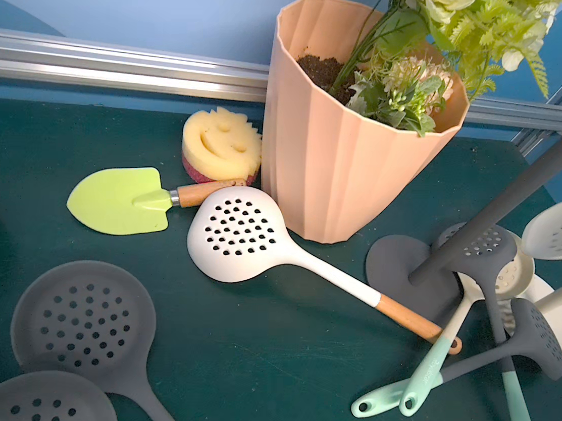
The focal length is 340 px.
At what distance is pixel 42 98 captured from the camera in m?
0.435

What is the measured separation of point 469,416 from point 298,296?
227mm

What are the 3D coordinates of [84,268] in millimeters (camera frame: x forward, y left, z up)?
(276, 158, -46)

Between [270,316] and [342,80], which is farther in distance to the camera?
[342,80]

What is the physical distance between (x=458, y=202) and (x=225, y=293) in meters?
0.408

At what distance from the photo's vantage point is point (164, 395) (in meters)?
0.278

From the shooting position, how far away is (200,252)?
0.347 meters

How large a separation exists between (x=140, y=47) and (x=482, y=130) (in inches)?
23.33

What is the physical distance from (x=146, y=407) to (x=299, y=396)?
0.447ft

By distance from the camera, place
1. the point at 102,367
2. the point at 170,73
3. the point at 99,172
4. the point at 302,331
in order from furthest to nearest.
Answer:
the point at 170,73 > the point at 99,172 > the point at 302,331 > the point at 102,367

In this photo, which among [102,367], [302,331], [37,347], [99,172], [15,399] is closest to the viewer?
[15,399]

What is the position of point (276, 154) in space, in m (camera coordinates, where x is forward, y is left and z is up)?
(0.358, 0.004, 0.049)

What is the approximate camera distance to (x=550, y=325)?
0.439m

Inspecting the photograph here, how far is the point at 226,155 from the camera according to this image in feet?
1.353

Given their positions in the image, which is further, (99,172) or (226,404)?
(99,172)

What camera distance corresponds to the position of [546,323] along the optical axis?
0.406 meters

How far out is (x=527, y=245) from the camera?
0.379 m

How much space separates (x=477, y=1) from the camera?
0.272 m

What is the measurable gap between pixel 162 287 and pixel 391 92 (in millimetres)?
271

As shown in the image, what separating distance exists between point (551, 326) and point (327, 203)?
372 mm

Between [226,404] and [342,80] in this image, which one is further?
[342,80]

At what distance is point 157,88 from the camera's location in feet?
1.339

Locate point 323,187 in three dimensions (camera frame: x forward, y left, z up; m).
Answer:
(0.342, -0.043, 0.018)
